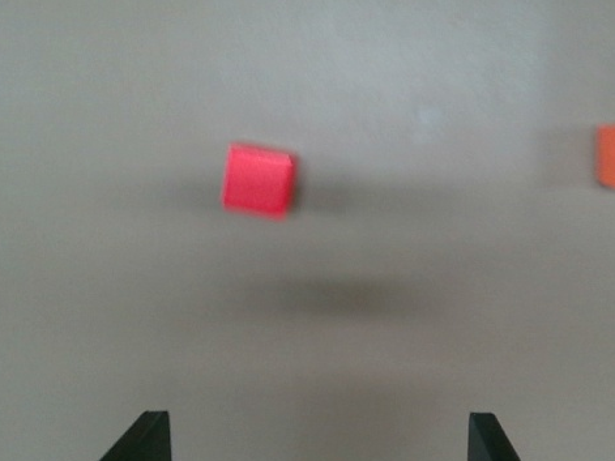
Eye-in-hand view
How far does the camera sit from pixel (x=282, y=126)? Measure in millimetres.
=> 425
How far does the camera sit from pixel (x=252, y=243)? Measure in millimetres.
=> 450
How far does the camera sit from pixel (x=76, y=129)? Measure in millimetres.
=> 440
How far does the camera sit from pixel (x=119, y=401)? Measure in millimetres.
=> 495
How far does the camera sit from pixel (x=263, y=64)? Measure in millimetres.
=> 415
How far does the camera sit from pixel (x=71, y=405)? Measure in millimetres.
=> 501
